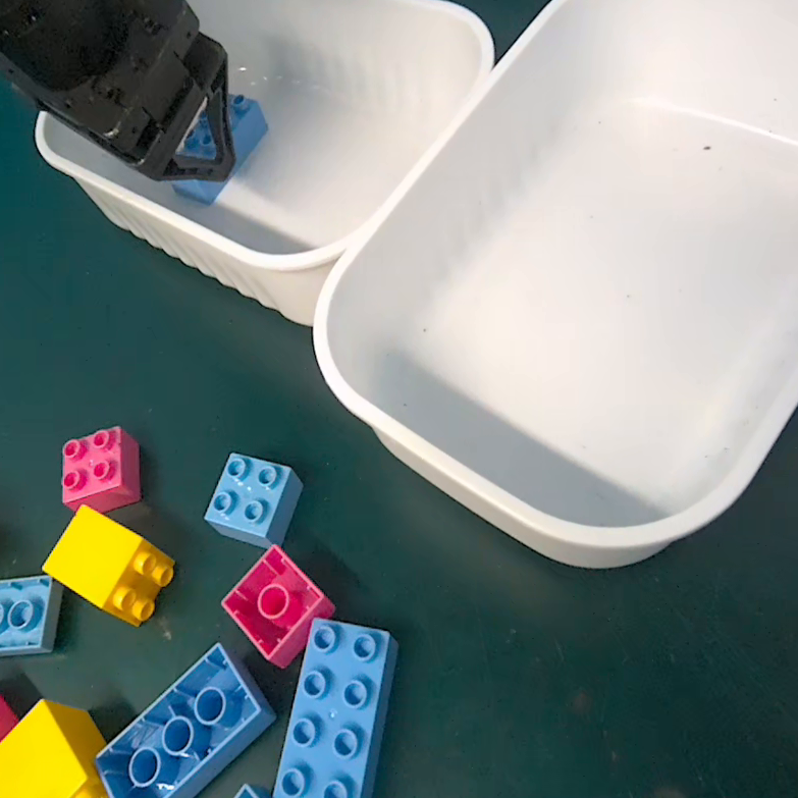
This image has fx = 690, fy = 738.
Which horizontal direction in the image must a gripper holding the yellow brick at (106,564) go to deliver it to the pink lego at (276,602), right or left?
right
To drag the yellow brick at (106,564) away from the pink lego at (276,602), should I pull it rightward in the picture?
no
Measuring in pixels up from the bottom edge of the photo, is the small blue brick at (208,716) at a greater height than the yellow brick at (106,564)?
no
